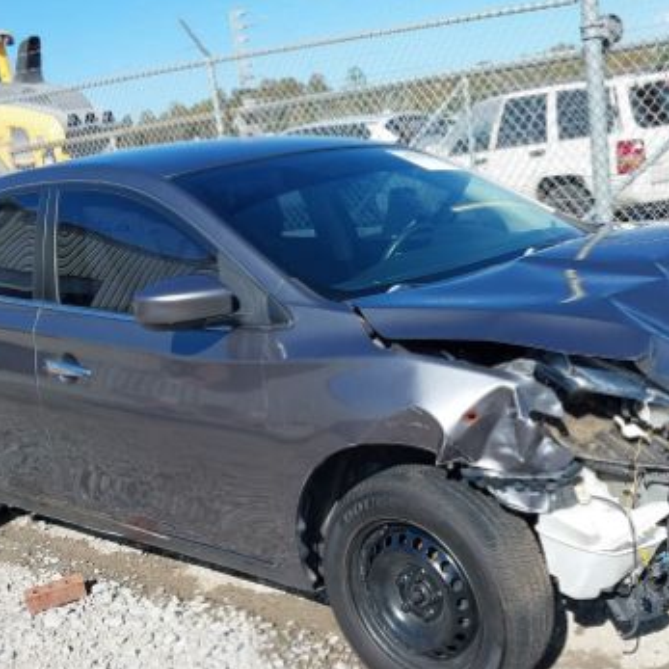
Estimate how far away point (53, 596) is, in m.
4.51
